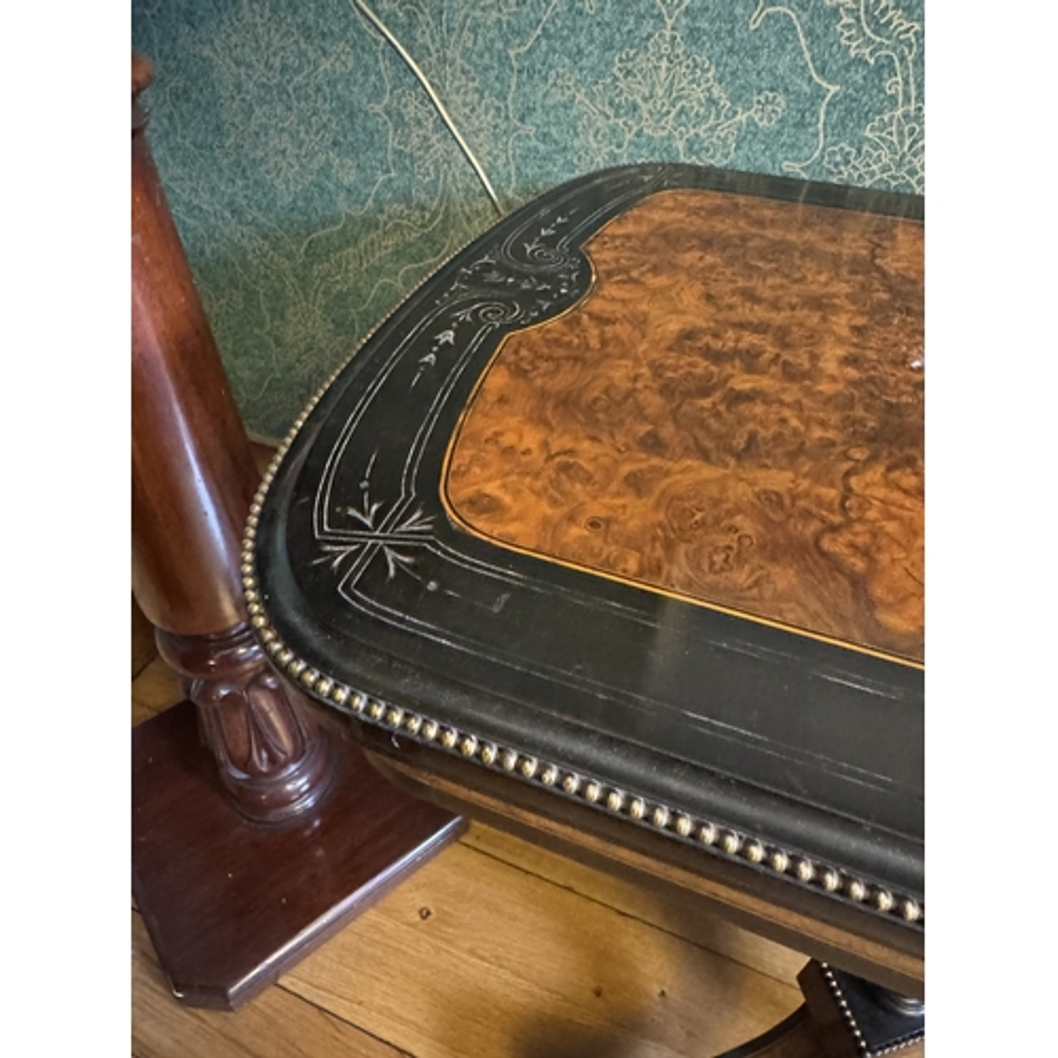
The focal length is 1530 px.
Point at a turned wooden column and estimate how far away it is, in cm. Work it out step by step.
Location: (202, 521)
Endpoints: (138, 58), (265, 819)
Span in the image = sqrt((265 - 138)^2 + (819 - 58)^2) = 772 px
Actual span ≈ 63.3 cm
Depth = focal length * actual span / span in the image = 1530 * 63.3 / 772 = 125.5 cm
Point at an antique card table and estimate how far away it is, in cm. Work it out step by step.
Location: (637, 546)
Endpoints: (530, 204), (771, 934)
Span in the image = sqrt((771 - 530)^2 + (934 - 204)^2) = 769 px
Actual span ≈ 44.8 cm
Depth = focal length * actual span / span in the image = 1530 * 44.8 / 769 = 89.1 cm
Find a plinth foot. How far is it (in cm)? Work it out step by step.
Location: (259, 872)
Endpoints: (136, 877), (462, 830)
Span in the image = sqrt((462 - 136)^2 + (877 - 830)^2) = 329 px
Actual span ≈ 29.7 cm
Depth = focal length * actual span / span in the image = 1530 * 29.7 / 329 = 138.1 cm
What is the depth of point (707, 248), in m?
1.131
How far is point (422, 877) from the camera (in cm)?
139.9
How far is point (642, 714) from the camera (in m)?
0.809
